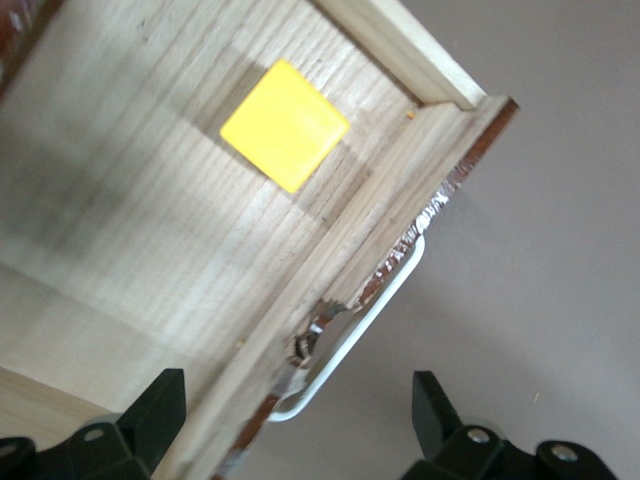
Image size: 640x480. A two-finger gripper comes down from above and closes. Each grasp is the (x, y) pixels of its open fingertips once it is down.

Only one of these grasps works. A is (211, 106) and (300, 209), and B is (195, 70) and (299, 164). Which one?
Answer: A

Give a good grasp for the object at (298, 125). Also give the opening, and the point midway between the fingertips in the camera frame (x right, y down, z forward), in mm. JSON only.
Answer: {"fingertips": [[238, 87], [328, 171]], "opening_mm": 78, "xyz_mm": [-25, -74, 253]}

